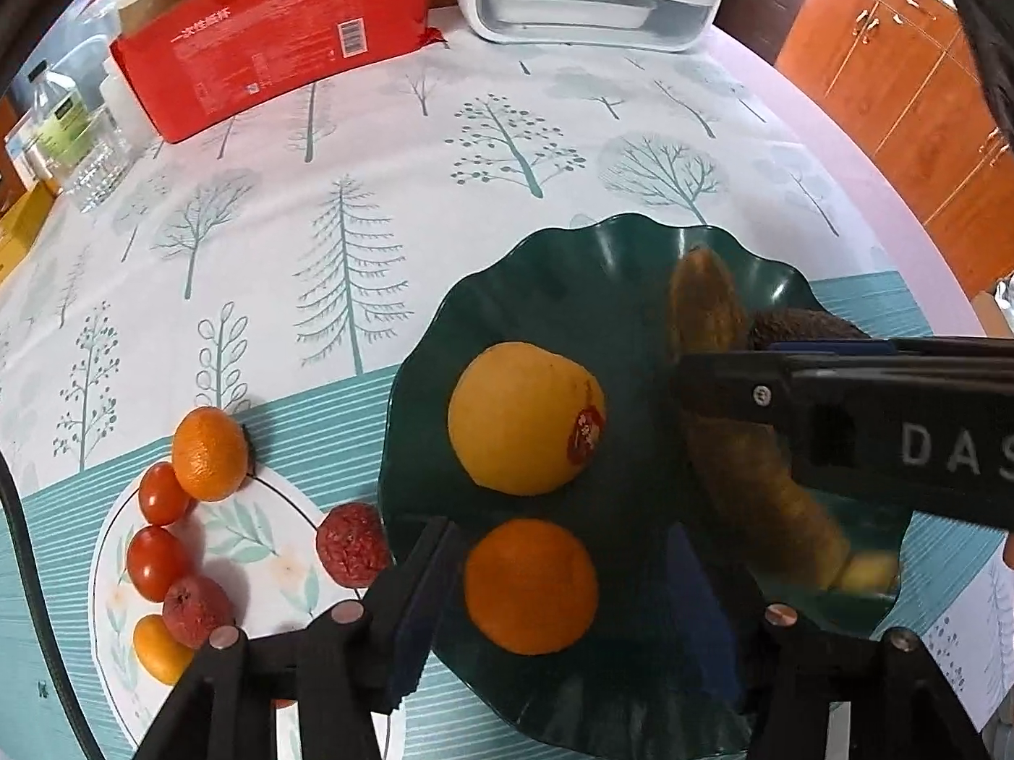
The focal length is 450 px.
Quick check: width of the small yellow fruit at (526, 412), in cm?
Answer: approx. 5.1 centimeters
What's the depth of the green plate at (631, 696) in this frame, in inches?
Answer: approx. 5.5 inches
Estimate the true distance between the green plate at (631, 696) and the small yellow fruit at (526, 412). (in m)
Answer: approx. 0.113 meters
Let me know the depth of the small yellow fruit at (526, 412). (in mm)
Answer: approx. 138 millimeters
